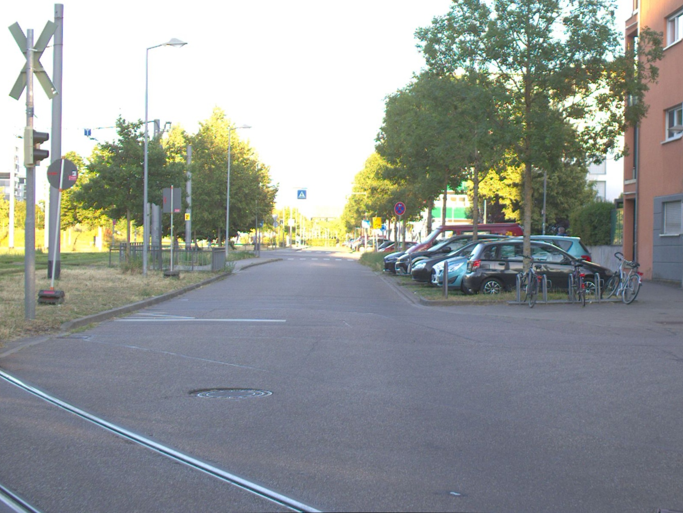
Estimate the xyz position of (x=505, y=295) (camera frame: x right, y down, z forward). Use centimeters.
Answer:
(386, 91, 3441)

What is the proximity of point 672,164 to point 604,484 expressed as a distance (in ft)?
122

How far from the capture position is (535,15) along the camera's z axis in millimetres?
32603

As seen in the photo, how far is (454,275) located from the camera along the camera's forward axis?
130 feet

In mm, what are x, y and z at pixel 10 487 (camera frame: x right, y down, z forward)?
(-1947, 1350, 8623)

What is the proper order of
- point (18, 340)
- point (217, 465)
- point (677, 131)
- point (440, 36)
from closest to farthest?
1. point (217, 465)
2. point (18, 340)
3. point (440, 36)
4. point (677, 131)

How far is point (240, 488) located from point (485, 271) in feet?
93.0

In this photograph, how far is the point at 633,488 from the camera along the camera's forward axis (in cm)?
928

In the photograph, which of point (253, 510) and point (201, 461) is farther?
point (201, 461)

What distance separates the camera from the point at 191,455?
33.2 ft

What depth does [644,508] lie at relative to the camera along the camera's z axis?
8.53 meters

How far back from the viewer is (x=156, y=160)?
47.8 metres

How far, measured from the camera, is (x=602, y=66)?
108ft

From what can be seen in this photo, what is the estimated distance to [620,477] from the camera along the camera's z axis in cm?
962

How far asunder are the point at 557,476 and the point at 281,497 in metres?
2.13

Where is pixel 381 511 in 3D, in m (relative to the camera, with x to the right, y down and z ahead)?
(0.22, 1.42, 8.19)

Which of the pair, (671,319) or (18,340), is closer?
(18,340)

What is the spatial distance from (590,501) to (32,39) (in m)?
16.5

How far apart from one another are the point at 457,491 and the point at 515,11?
992 inches

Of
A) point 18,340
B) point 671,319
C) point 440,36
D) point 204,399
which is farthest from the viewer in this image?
point 440,36

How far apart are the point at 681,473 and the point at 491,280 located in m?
27.0

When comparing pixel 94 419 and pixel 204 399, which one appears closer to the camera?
pixel 94 419

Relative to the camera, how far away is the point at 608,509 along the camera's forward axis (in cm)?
844
